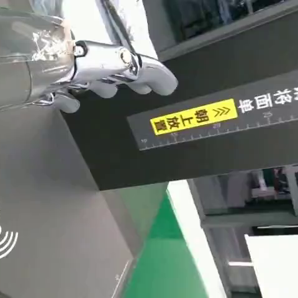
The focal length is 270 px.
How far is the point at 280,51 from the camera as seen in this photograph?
9.61 inches

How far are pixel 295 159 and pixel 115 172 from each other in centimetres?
19.8

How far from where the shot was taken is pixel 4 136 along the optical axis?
0.834ft

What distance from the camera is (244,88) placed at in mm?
265

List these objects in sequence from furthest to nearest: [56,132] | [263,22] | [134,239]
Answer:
[134,239] > [56,132] > [263,22]

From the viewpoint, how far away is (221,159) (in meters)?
0.304

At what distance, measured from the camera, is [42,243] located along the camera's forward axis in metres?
0.273

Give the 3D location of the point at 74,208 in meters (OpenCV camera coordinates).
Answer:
(-0.094, 0.075, 0.329)

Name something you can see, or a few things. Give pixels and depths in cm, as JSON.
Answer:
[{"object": "yellow label", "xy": [192, 116], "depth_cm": 29.1}]

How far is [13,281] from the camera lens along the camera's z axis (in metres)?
0.233

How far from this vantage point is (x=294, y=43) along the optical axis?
239 mm

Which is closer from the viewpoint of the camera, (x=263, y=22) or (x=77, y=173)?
(x=263, y=22)

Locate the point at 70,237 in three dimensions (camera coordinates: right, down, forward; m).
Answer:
(-0.095, 0.107, 0.313)

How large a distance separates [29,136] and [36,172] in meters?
0.040

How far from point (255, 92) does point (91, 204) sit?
0.238 metres

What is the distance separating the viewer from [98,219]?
1.218ft

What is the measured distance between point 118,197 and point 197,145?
18.5 cm

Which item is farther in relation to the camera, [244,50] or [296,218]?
[296,218]
